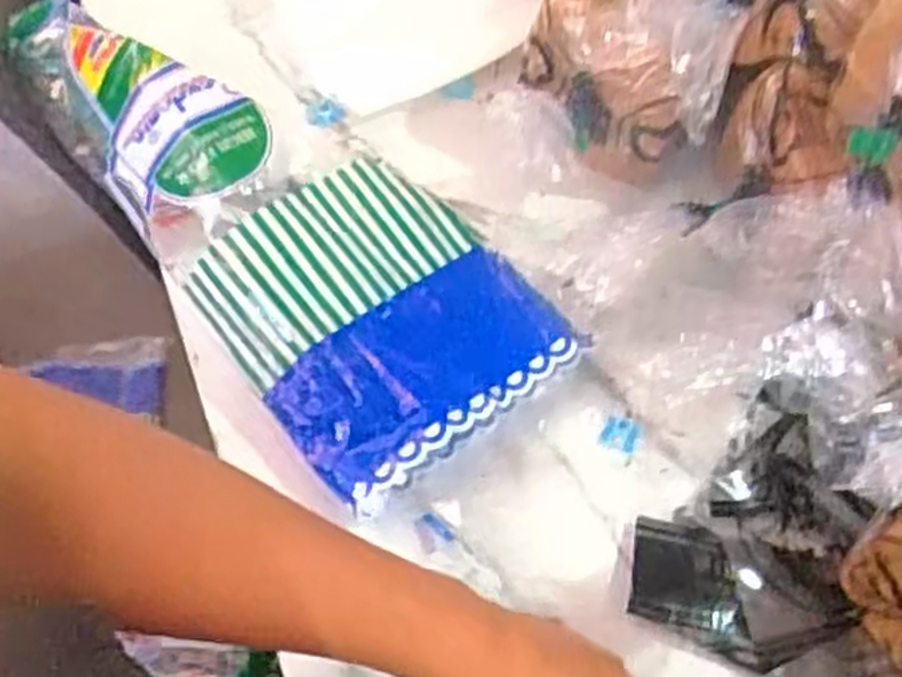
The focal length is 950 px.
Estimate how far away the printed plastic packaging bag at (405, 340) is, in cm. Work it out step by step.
Opposite edges: (262, 204), (454, 453)
Physical span ≈ 18.9 cm
Apparent span = √((454 - 262)² + (453 - 204)²) = 314 px
Distance = focal length · physical span / apparent span = 950 · 18.9 / 314 = 57.2 cm
